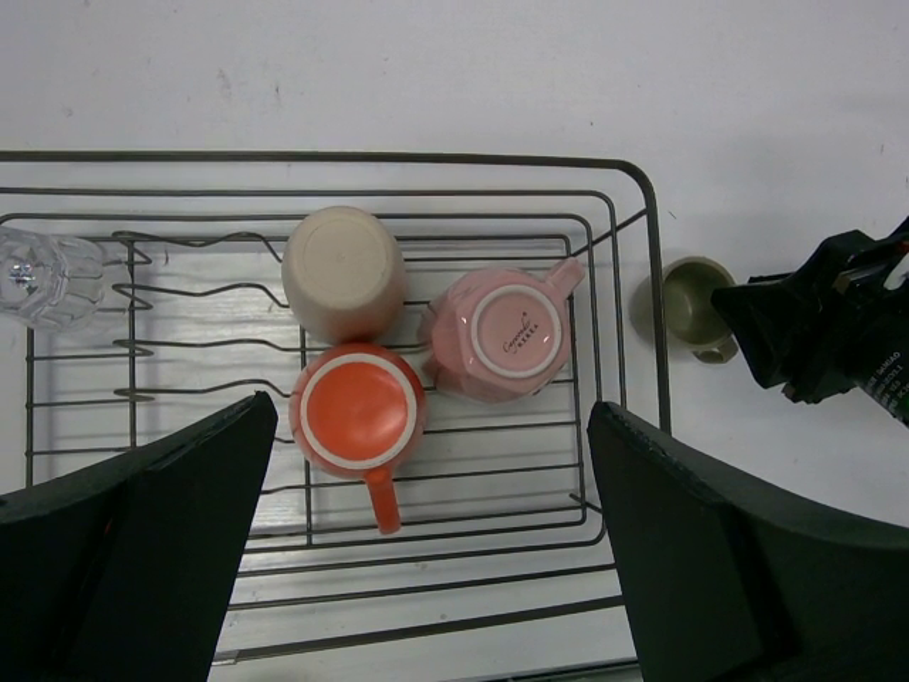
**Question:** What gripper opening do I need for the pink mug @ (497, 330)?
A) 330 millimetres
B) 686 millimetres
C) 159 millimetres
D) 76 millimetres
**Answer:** D

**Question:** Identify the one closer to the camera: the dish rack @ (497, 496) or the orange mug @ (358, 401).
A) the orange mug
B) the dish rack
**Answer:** A

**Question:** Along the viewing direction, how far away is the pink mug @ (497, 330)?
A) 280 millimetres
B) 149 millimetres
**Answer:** A

